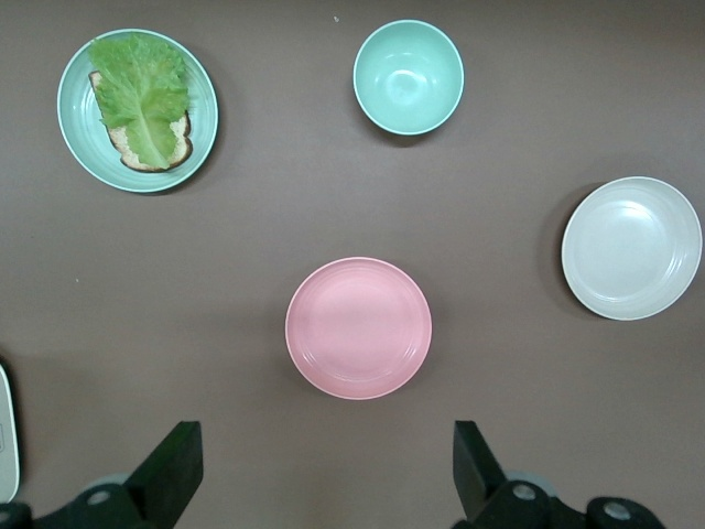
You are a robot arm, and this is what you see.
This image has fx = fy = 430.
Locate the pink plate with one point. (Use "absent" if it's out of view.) <359, 326>
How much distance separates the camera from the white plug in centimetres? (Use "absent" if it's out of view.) absent
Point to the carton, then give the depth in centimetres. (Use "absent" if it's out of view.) absent
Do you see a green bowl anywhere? Yep
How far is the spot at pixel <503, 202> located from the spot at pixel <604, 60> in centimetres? ~22.9 centimeters
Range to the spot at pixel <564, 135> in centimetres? ~57.8 centimeters
